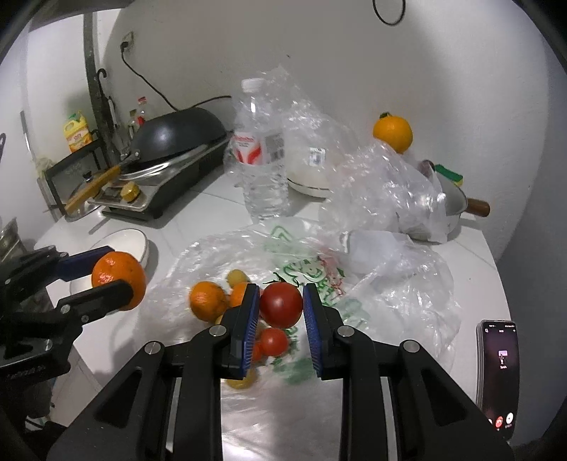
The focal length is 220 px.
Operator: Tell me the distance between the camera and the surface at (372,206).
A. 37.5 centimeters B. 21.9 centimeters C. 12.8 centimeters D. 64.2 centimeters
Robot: B.
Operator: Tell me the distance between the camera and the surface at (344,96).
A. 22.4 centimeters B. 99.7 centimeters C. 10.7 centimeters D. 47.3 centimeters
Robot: D.
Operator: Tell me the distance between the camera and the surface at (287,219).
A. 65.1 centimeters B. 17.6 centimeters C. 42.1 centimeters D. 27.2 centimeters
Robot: D.
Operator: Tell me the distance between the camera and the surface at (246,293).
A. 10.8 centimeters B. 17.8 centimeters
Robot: A.
